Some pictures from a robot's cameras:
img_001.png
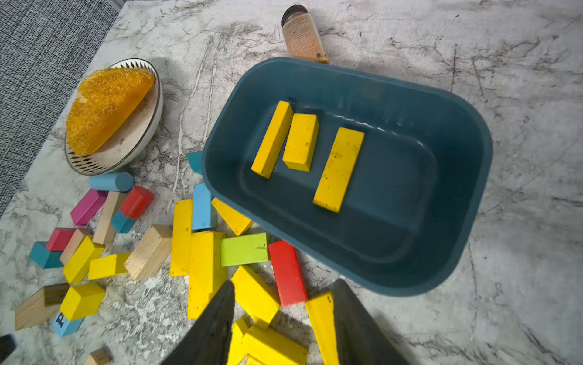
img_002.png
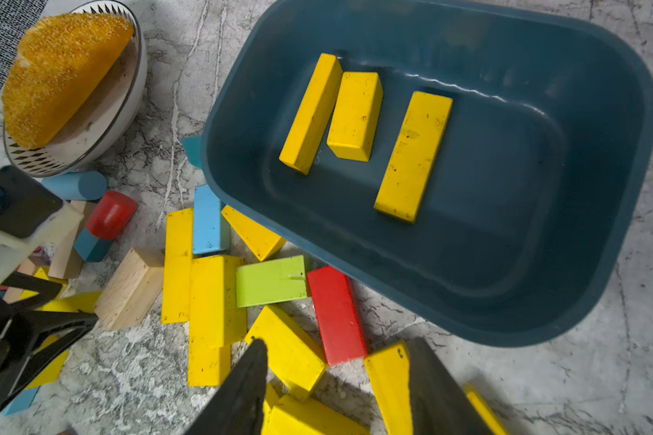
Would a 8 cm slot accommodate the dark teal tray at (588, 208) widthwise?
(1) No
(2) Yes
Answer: 1
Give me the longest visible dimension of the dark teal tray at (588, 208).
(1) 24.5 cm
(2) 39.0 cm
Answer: 1
